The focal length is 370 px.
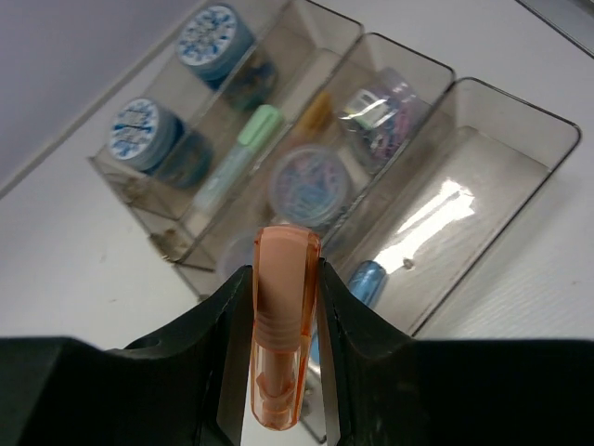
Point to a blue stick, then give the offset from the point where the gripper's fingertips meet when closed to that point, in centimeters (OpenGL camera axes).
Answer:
(368,279), offset (5.5, -1.9, -11.7)

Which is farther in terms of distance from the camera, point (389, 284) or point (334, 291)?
point (389, 284)

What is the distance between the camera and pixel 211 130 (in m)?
0.325

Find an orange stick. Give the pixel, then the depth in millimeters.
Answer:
[281,344], 139 millimeters

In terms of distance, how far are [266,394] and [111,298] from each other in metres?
0.289

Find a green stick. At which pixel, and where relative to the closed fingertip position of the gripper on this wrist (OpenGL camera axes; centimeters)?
[244,149], offset (-4.5, 8.9, -18.8)

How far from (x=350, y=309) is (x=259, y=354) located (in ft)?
0.199

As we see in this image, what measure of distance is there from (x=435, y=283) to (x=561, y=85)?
0.169 meters

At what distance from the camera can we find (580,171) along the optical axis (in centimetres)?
24.1

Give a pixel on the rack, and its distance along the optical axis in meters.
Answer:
(516,100), 0.213 meters

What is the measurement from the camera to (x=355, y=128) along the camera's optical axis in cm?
25.9

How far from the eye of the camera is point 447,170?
27.6cm

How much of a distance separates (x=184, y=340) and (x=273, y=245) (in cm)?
6.4

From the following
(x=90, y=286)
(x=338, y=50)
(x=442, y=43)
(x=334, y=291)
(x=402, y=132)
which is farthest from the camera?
(x=90, y=286)

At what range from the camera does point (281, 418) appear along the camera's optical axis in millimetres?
147

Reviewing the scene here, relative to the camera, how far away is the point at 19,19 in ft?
1.264

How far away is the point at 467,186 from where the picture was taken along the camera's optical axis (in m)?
0.267

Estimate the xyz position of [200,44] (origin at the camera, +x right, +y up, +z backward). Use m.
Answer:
(-0.085, 0.155, -0.312)

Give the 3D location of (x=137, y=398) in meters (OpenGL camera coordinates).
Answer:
(-0.020, -0.021, -0.045)

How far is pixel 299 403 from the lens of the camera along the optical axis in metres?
0.152

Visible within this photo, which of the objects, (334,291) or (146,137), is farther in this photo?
(146,137)
